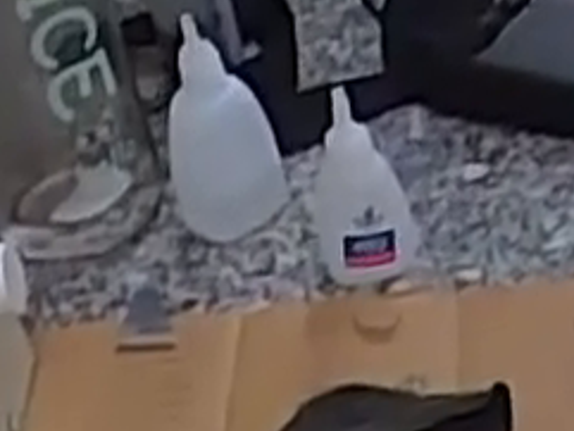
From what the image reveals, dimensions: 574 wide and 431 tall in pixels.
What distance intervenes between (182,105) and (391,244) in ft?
0.322

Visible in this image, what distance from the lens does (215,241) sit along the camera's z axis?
0.680 m

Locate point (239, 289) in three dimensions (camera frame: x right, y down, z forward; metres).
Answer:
(-0.018, 0.028, 0.661)

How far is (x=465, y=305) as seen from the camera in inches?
24.47

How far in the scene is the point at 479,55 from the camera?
698mm

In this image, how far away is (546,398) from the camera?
0.567 m

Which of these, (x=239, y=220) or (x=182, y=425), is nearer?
(x=182, y=425)

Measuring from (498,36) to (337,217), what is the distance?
0.388 ft

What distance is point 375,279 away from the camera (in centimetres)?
64.4

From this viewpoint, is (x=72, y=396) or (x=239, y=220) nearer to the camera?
(x=72, y=396)

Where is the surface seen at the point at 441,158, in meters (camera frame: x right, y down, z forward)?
(0.062, -0.023, 0.699)

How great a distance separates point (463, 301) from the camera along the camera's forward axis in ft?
2.057

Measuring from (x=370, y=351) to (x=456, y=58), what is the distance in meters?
0.159

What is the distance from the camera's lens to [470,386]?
1.892 feet

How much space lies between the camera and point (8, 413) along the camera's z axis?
603 mm

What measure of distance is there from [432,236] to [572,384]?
4.36 inches

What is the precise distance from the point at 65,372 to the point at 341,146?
0.126 meters

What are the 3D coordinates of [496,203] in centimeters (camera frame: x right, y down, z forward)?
(8.0, -0.5, 66.9)

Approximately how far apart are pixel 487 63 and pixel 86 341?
0.193 m

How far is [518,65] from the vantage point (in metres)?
0.690

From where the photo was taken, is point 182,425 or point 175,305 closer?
point 182,425
